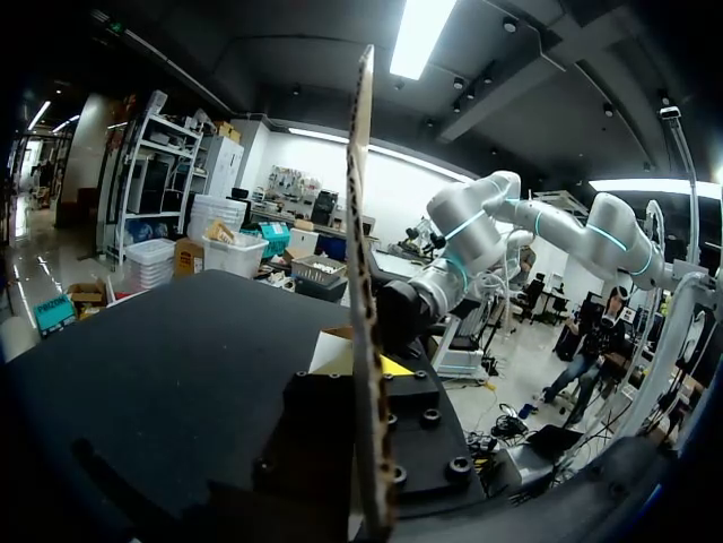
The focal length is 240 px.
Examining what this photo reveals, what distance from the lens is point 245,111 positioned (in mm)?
3807

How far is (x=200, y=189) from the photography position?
3.09 metres

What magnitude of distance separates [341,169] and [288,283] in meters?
4.07

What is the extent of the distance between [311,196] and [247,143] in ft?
5.92

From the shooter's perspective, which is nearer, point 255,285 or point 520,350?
point 255,285

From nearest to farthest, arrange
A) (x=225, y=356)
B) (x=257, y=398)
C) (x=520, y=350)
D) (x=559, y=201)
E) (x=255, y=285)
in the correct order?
(x=257, y=398), (x=225, y=356), (x=255, y=285), (x=520, y=350), (x=559, y=201)

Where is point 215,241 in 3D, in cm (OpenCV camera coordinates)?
(-76.5, -12.5, 105.9)

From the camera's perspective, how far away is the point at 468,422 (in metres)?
1.21

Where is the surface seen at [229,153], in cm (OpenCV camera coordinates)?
(-236.7, -199.3, 341.4)

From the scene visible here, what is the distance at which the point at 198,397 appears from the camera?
21.5 centimetres

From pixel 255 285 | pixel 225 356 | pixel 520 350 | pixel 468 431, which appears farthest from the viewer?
pixel 520 350

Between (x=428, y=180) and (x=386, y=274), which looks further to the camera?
(x=428, y=180)

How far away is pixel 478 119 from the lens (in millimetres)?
2730

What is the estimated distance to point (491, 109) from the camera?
90.79 inches

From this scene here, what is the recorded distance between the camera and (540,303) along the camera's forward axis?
5.01 m

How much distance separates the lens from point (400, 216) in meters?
4.97

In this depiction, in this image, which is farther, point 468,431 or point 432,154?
point 432,154

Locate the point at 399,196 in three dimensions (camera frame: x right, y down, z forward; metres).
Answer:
(0.768, -1.484, 4.918)

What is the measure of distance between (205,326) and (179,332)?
0.06 m

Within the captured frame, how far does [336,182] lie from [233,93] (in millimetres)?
2886

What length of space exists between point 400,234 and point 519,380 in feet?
12.26

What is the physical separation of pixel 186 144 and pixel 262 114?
1.93 metres

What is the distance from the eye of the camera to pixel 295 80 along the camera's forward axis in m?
3.31
